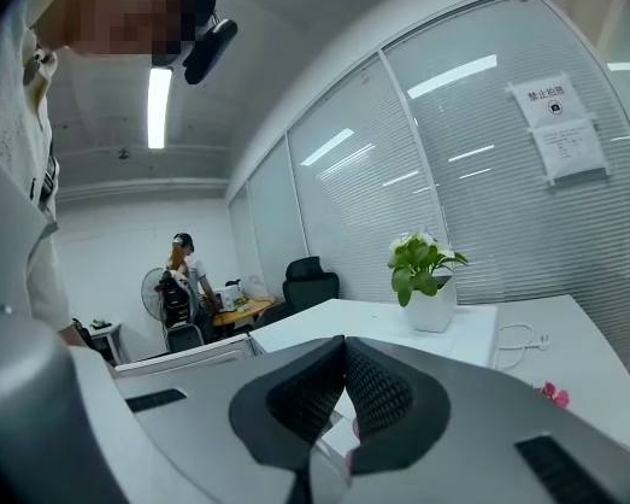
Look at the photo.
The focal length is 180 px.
Of the two, the potted plant at pixel (427, 277) and the spot at pixel (313, 269), which one is farther back?
=> It's the spot at pixel (313, 269).
depth from camera for the spot at pixel (421, 251)
Use centimetres.
=> It's about 20.5 cm away.
Say how much deeper the spot at pixel (222, 159) sits than the spot at pixel (313, 223). Use centimetres.
=> Looks like 195.3 cm.
Give me the direct distance from the spot at pixel (313, 223) to the potted plant at pixel (427, 277). Use centimetres.
=> Approximately 140.2 cm.
What's the depth of the spot at pixel (400, 280) in this frame (centimetres)?
=> I'd estimate 21.1 cm.
Tell me which of the spot at pixel (334, 218) and the spot at pixel (375, 112) sits nearer to the lens.
=> It looks like the spot at pixel (375, 112) is nearer.
Distance, the spot at pixel (375, 112) to the spot at pixel (421, 251) (centimetres)?
=> I'd say 118.4 cm.
